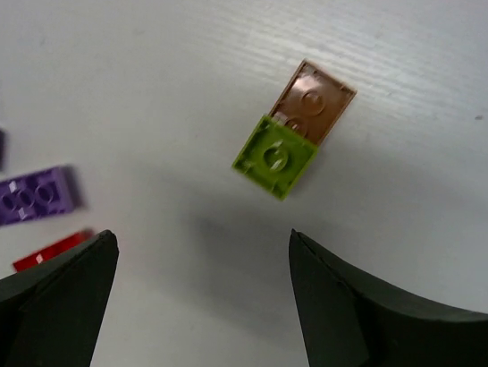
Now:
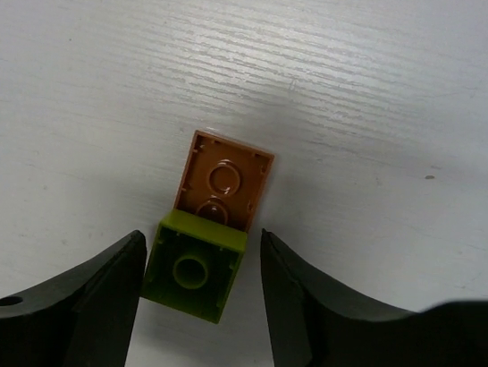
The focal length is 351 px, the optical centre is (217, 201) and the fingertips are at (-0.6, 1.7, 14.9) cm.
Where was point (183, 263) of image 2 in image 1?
[270, 151]
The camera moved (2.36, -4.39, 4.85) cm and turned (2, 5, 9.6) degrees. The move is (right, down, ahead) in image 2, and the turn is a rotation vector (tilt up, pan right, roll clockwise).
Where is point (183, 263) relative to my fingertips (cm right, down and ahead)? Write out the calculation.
Same point in image 1: (270, 151)
Lens distortion: small
Without the rotation = (270, 151) rotated by (-2, -5, -9.6) degrees = (231, 158)
Parallax in y = 158 - 263 = -105 px
Pixels from centre = 158 - 201 = -43 px
Depth = (focal length × move down - pixels from centre × move ahead) / parallax = (351 × (-4.39) - (-43) × 4.85) / (-105) = (-1540.89 - (-208.55)) / (-105) = -1332.34 / (-105) = 12.7 cm
Right of the camera = (x - centre x) × depth / focal length = (183 - 217) × 12.7 / 351 = -1.2 cm
Down from the camera = (y - centre y) × depth / focal length = (263 - 201) × 12.7 / 351 = 2.2 cm
Offset = (right, down, depth) - fingertips = (-1.2, 2.2, 12.7) - (-0.6, 1.7, 14.9) = (-0.6, 0.5, -2.2) cm
Between the fingers? maybe
